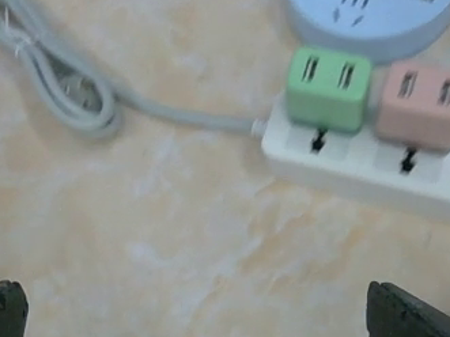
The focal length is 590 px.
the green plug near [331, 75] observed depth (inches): 11.3
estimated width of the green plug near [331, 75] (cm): 3.9
